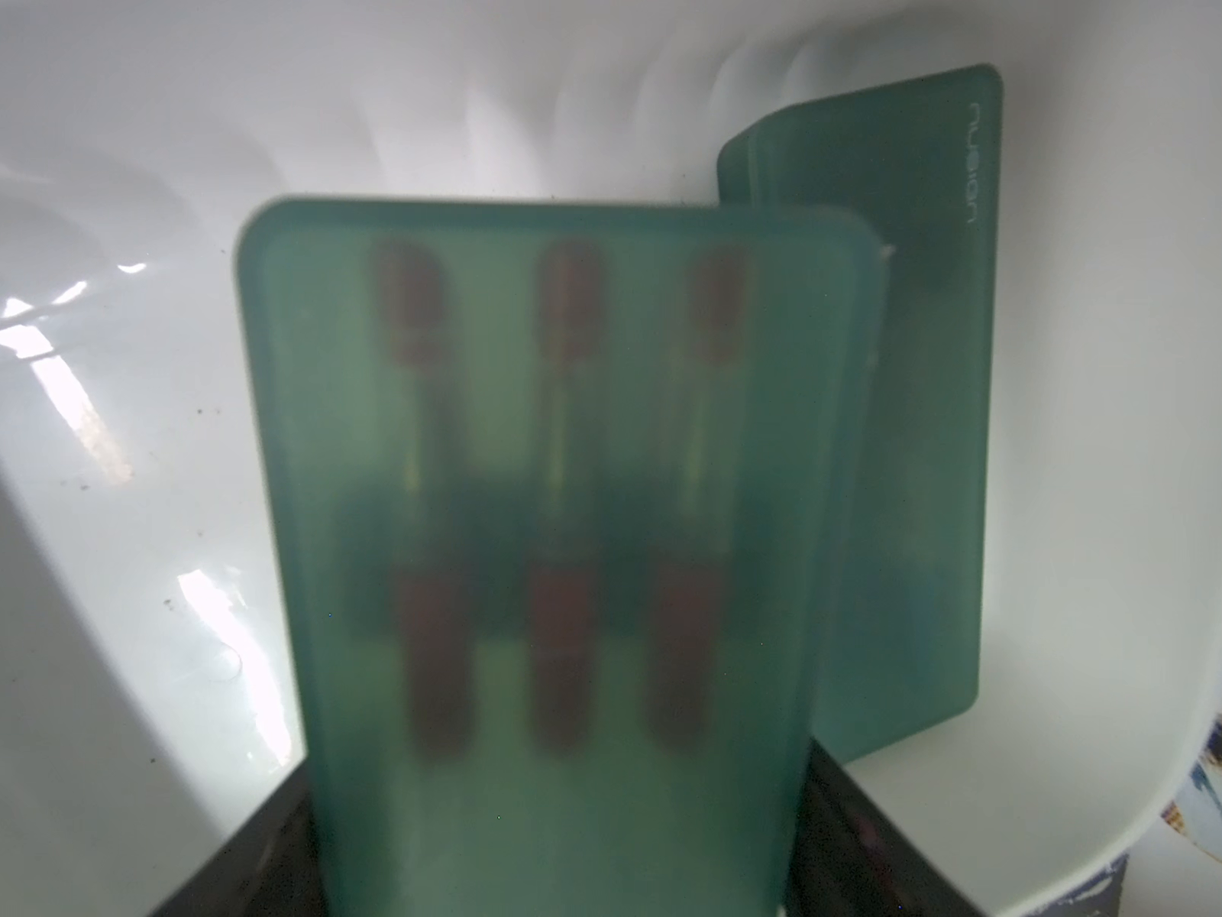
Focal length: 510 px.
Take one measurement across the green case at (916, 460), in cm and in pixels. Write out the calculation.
Real span ≈ 18.9 cm
Opposite edges: (852, 93), (960, 711)
Span in pixels = √((960 − 852)² + (711 − 93)²) = 627 px
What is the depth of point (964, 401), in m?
0.14
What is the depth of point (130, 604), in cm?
14.0
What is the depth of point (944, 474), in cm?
15.1
